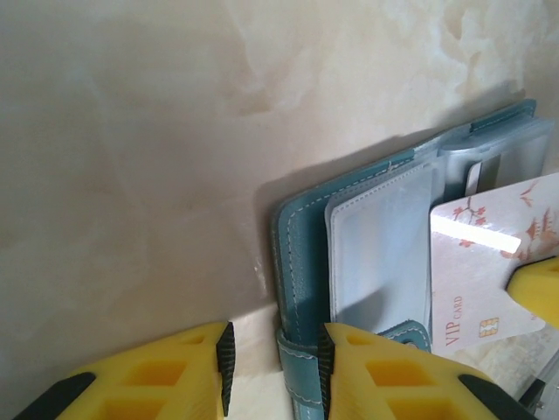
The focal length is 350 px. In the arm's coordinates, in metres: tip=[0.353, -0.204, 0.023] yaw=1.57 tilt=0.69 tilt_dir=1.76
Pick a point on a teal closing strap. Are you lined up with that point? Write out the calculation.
Teal closing strap: at (306, 376)
Going straight down, the gripper lands at: (258, 323)
Error right in the image ≈ 0.008 m
Error up in the image ≈ -0.015 m
Image right, in the arm's axes = (cos(yaw), sin(yaw)) = (cos(1.57), sin(1.57)) = (0.001, 1.000)
Image up, in the arm's axes = (-sin(yaw), cos(yaw)) = (-1.000, 0.001)
Move = error right × image right + error up × image up = 0.008 × (0.001, 1.000) + (-0.015) × (-1.000, 0.001) = (0.015, 0.008) m
New position = tip + move = (0.353, -0.204) + (0.015, 0.008) = (0.368, -0.196) m
Length of the move = √(0.015² + 0.008²) = 0.017 m
Lined up (within 0.02 m)? 0.017 < 0.02, so yes
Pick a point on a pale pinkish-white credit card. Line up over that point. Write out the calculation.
Pale pinkish-white credit card: at (489, 262)
Going straight down, the gripper lands at: (258, 323)
Error right in the image ≈ 0.096 m
Error up in the image ≈ -0.001 m
Image right, in the arm's axes = (cos(yaw), sin(yaw)) = (cos(1.57), sin(1.57)) = (0.001, 1.000)
Image up, in the arm's axes = (-sin(yaw), cos(yaw)) = (-1.000, 0.001)
Move = error right × image right + error up × image up = 0.096 × (0.001, 1.000) + (-0.001) × (-1.000, 0.001) = (0.001, 0.096) m
New position = tip + move = (0.353, -0.204) + (0.001, 0.096) = (0.354, -0.108) m
Length of the move = √(0.001² + 0.096²) = 0.096 m
Lined up to begin with (within 0.02 m)? 0.096 ≥ 0.02, so no
